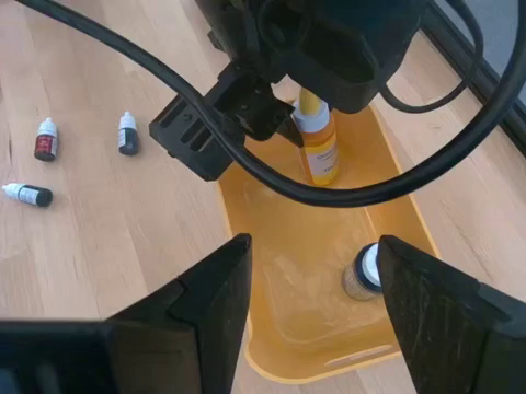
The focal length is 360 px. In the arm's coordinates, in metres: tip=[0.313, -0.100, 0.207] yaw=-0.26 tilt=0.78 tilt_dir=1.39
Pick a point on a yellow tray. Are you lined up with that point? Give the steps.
Yellow tray: at (320, 334)
Going straight down, the gripper lands at: (309, 318)
Offset right in the picture ≈ 0.009 m
Offset up in the picture ≈ -0.013 m
Picture right, in the arm's axes = (cos(yaw), sin(yaw)) = (cos(-0.26), sin(-0.26)) = (0.966, -0.257)
Picture up, in the arm's axes = (-sin(yaw), cos(yaw)) = (0.257, 0.966)
Move = offset right · picture right + offset up · picture up = 0.009 · (0.966, -0.257) + (-0.013) · (0.257, 0.966) = (0.005, -0.015) m
Target = tip + move = (0.313, -0.100) + (0.005, -0.015) = (0.318, -0.115) m
Length of the move = √(0.005² + (-0.015)²) = 0.016 m
Lined up (within 0.02 m)? 0.016 < 0.02, so yes
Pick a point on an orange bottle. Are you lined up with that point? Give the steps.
Orange bottle: at (313, 118)
Going straight down, the gripper lands at: (309, 318)
Offset right in the picture ≈ 0.006 m
Offset up in the picture ≈ 0.131 m
Picture right, in the arm's axes = (cos(yaw), sin(yaw)) = (cos(-0.26), sin(-0.26)) = (0.966, -0.257)
Picture up, in the arm's axes = (-sin(yaw), cos(yaw)) = (0.257, 0.966)
Move = offset right · picture right + offset up · picture up = 0.006 · (0.966, -0.257) + 0.131 · (0.257, 0.966) = (0.039, 0.125) m
Target = tip + move = (0.313, -0.100) + (0.039, 0.125) = (0.352, 0.025) m
Length of the move = √(0.039² + 0.125²) = 0.131 m
Lined up (within 0.02 m)? 0.131 ≥ 0.02, so no
